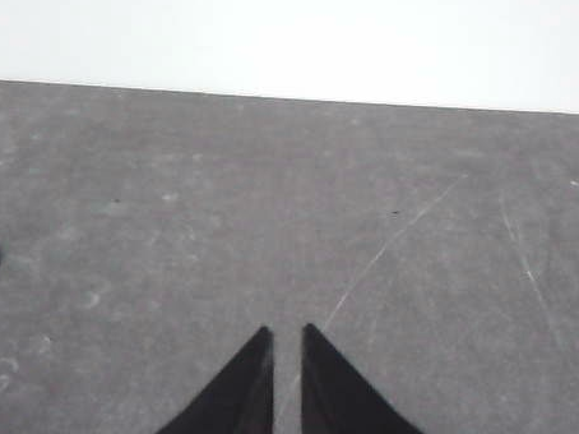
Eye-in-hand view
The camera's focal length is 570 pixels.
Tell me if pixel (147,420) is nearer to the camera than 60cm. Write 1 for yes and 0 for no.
1
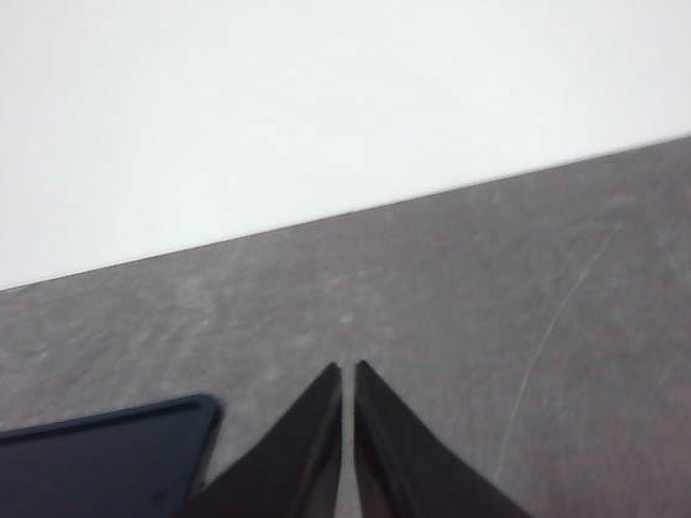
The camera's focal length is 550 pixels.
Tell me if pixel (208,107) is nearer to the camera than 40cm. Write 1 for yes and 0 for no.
0
